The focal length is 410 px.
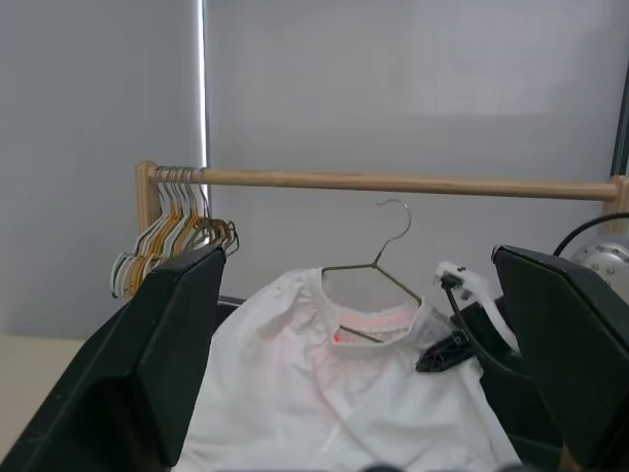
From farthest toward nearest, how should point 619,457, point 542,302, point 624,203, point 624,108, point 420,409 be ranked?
1. point 624,108
2. point 624,203
3. point 420,409
4. point 542,302
5. point 619,457

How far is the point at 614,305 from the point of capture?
6.9 centimetres

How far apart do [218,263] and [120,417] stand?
4.1 cm

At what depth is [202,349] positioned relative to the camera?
0.09 meters

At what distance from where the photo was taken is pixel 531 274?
3.47 inches

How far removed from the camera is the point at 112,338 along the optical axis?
0.06m

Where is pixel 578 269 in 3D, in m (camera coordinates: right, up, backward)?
(0.051, -0.007, -0.078)

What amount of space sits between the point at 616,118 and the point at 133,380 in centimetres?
116.7

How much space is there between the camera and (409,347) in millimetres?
465

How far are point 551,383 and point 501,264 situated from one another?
0.102ft

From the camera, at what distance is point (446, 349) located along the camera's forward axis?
432mm

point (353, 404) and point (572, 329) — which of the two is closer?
point (572, 329)

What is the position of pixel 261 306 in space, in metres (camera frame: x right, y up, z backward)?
(-0.070, -0.093, -0.532)

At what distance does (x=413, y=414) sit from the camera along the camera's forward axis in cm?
43.4

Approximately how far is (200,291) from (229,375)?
0.44 meters

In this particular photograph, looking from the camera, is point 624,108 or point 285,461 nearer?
point 285,461

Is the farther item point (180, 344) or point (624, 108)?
point (624, 108)

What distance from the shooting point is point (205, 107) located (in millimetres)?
1317

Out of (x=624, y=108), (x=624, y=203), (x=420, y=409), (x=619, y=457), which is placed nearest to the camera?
(x=619, y=457)

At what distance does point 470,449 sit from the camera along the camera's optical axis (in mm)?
411

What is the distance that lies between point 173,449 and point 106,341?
25mm

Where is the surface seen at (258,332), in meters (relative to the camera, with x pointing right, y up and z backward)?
(-0.071, -0.122, -0.512)

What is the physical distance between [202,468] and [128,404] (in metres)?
0.46
